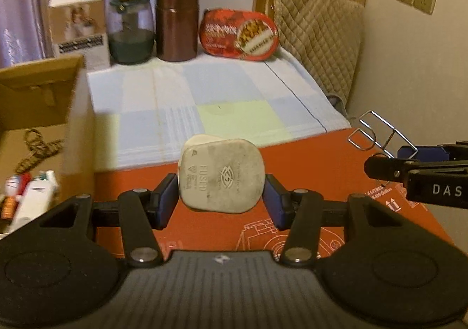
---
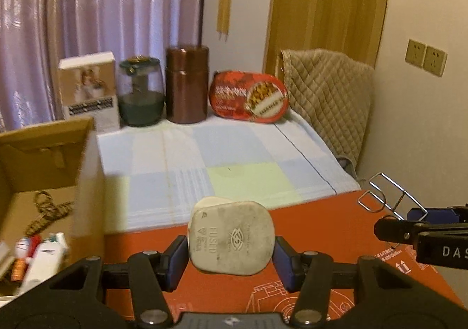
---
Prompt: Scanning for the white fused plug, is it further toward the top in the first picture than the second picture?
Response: yes

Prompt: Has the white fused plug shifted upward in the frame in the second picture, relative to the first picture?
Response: no

